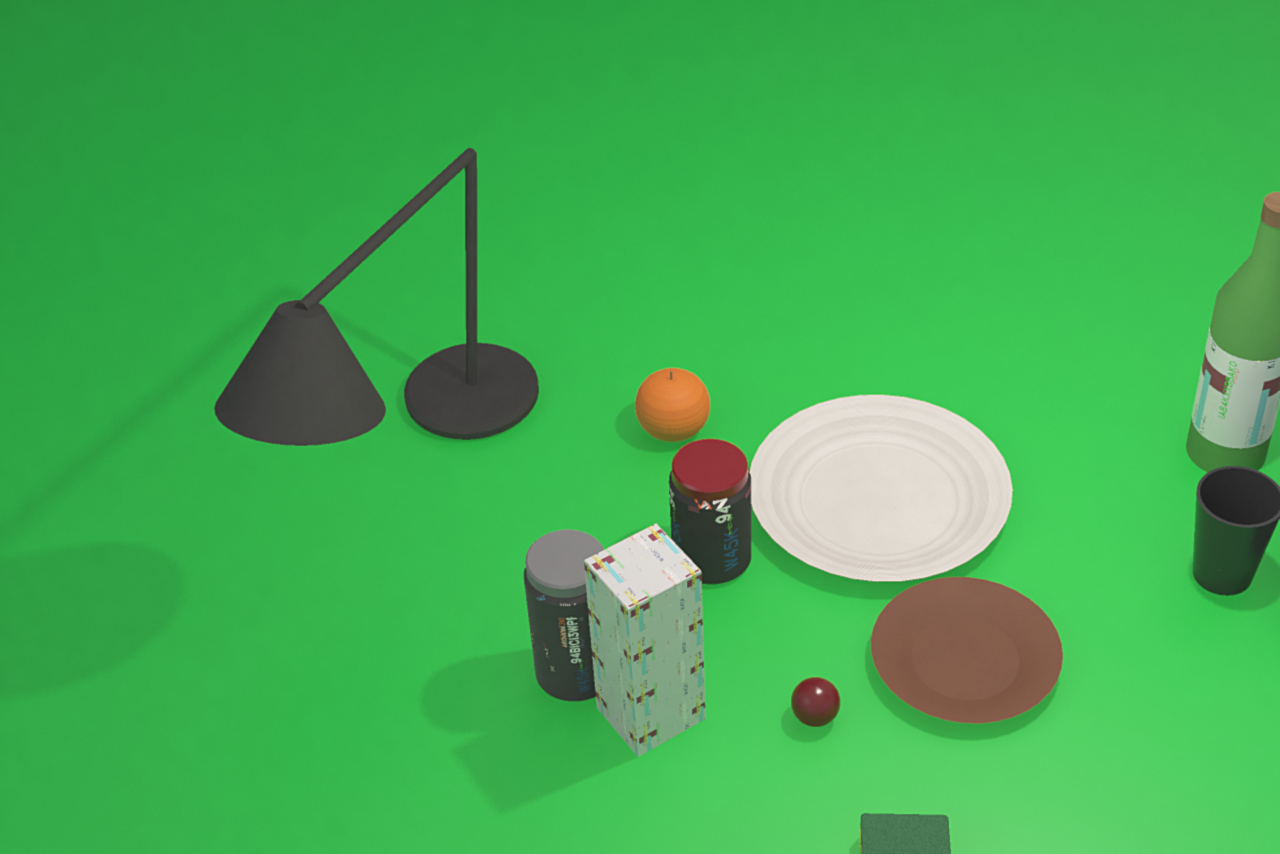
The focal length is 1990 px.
Prompt: Calculate the distance from the plate seen at (x=880, y=488) to the jar seen at (x=712, y=508).
Options: 0.13 m | 0.23 m
Response: 0.23 m

Prompt: Which one is closer to the lens, the plate seen at (x=880, y=488) or the box seen at (x=647, y=638), in this image?
Options: the plate | the box
Response: the box

Prompt: distance from camera to pixel (x=1218, y=564)?
Options: 1.77 m | 2.85 m | 1.10 m
Response: 1.77 m

Prompt: Which is more close to camera, pixel (x=436, y=375) or pixel (x=350, y=816)?
Options: pixel (x=350, y=816) | pixel (x=436, y=375)
Response: pixel (x=350, y=816)

Prompt: I need to know if the cup seen at (x=1233, y=527) is closer than 4 m to the camera.
Options: No | Yes
Response: Yes

Prompt: Pixel (x=874, y=497) vs pixel (x=1235, y=142): is the first one nearer the camera?
Options: No | Yes
Response: Yes

